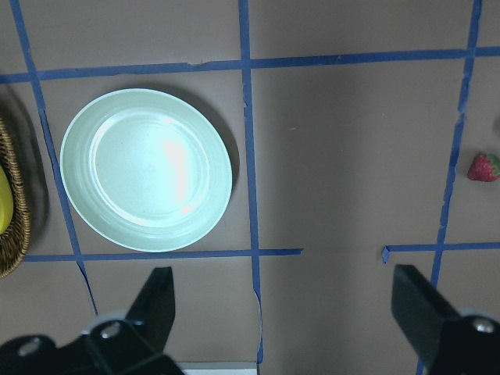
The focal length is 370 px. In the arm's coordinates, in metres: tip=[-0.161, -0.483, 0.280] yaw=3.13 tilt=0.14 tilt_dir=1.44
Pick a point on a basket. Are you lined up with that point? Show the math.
Basket: pixel (14, 240)
Spot straight below the gripper: (275, 137)
Offset right in the image ≈ -0.329 m
Offset up in the image ≈ -0.121 m
Image right, in the arm's axes = (cos(yaw), sin(yaw)) = (cos(3.13), sin(3.13)) = (-1.000, 0.012)
Image up, in the arm's axes = (-sin(yaw), cos(yaw)) = (-0.012, -1.000)
Move = offset right × image right + offset up × image up = -0.329 × (-1.000, 0.012) + (-0.121) × (-0.012, -1.000) = (0.330, 0.117) m
Goal = tip + move = (-0.161, -0.483) + (0.330, 0.117) = (0.169, -0.366) m
Length of the move = √(0.330² + 0.117²) = 0.350 m
Lined up (within 0.02 m)? 0.350 ≥ 0.02, so no
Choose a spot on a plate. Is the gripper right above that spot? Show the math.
Plate: pixel (146, 167)
Spot straight below the gripper: (275, 137)
Offset right in the image ≈ -0.152 m
Offset up in the image ≈ -0.032 m
Image right, in the arm's axes = (cos(yaw), sin(yaw)) = (cos(3.13), sin(3.13)) = (-1.000, 0.012)
Image up, in the arm's axes = (-sin(yaw), cos(yaw)) = (-0.012, -1.000)
Move = offset right × image right + offset up × image up = -0.152 × (-1.000, 0.012) + (-0.032) × (-0.012, -1.000) = (0.152, 0.030) m
Goal = tip + move = (-0.161, -0.483) + (0.152, 0.030) = (-0.009, -0.453) m
Length of the move = √(0.152² + 0.030²) = 0.155 m
Lined up (within 0.02 m)? 0.155 ≥ 0.02, so no
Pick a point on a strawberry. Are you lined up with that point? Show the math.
Strawberry: pixel (485, 168)
Spot straight below the gripper: (275, 137)
Offset right in the image ≈ 0.232 m
Offset up in the image ≈ -0.033 m
Image right, in the arm's axes = (cos(yaw), sin(yaw)) = (cos(3.13), sin(3.13)) = (-1.000, 0.012)
Image up, in the arm's axes = (-sin(yaw), cos(yaw)) = (-0.012, -1.000)
Move = offset right × image right + offset up × image up = 0.232 × (-1.000, 0.012) + (-0.033) × (-0.012, -1.000) = (-0.232, 0.036) m
Goal = tip + move = (-0.161, -0.483) + (-0.232, 0.036) = (-0.393, -0.447) m
Length of the move = √((-0.232)² + 0.036²) = 0.235 m
Lined up (within 0.02 m)? 0.235 ≥ 0.02, so no
